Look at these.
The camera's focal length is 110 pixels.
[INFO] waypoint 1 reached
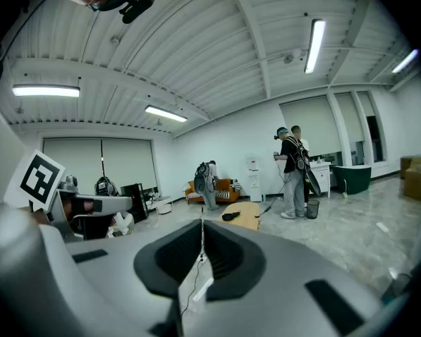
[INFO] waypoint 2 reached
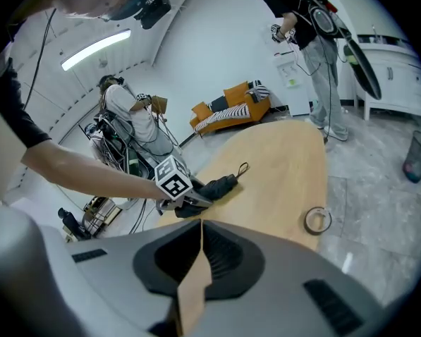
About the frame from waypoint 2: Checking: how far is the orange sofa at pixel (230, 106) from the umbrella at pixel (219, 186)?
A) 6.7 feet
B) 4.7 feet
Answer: A)
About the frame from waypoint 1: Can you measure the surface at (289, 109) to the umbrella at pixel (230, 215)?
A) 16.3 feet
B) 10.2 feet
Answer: B)
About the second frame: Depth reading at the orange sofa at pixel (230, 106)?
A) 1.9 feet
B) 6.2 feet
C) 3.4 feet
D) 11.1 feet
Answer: B)
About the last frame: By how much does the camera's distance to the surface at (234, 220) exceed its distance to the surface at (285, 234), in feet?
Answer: 0.3 feet
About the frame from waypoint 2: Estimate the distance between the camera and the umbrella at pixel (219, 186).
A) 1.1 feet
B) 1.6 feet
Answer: A)
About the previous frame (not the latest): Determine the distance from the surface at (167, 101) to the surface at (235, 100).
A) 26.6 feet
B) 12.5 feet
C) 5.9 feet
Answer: C)
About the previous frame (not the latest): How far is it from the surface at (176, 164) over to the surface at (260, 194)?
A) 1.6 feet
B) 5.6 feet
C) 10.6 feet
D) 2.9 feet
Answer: C)
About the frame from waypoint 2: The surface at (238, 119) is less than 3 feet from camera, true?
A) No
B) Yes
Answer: A)
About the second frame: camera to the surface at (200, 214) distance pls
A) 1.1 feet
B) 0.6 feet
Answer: A)
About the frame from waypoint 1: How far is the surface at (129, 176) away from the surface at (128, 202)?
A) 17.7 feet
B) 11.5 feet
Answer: B)
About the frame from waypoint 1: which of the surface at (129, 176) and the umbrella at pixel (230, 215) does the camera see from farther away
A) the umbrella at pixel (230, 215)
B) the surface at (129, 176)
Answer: B)
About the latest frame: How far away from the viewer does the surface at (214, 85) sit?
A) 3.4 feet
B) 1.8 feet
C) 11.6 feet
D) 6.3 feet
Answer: D)
